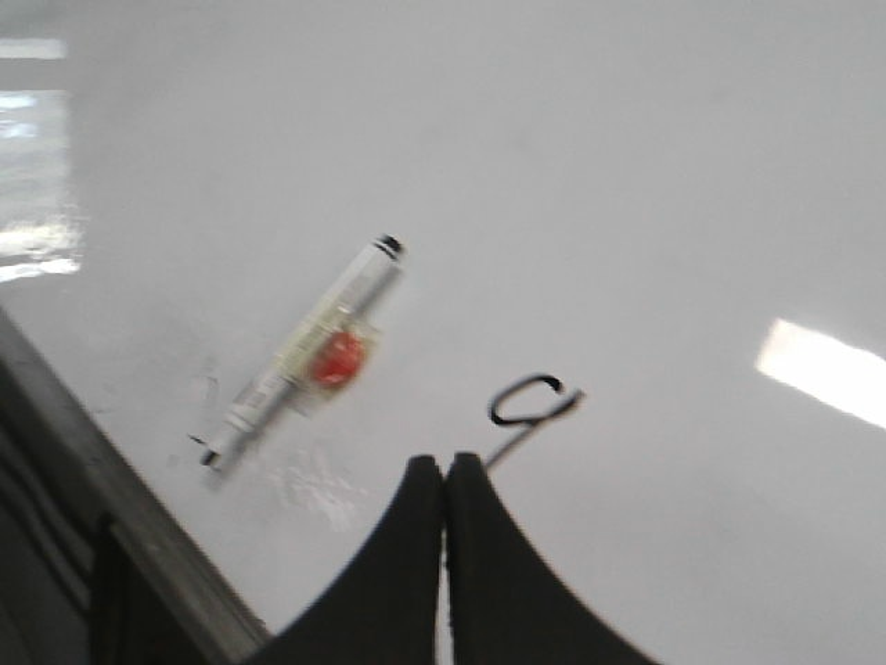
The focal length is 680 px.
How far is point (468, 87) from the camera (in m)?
0.39
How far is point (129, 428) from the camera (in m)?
0.36
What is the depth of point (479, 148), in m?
0.37
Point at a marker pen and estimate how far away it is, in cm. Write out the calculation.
Location: (370, 273)
Edges: (209, 465), (398, 242)
Apparent span = sqrt((398 - 209)**2 + (465 - 242)**2) = 292 px
Physical span ~ 14.2 cm
Depth = focal length * physical span / apparent span = 680 * 14.2 / 292 = 33.1 cm
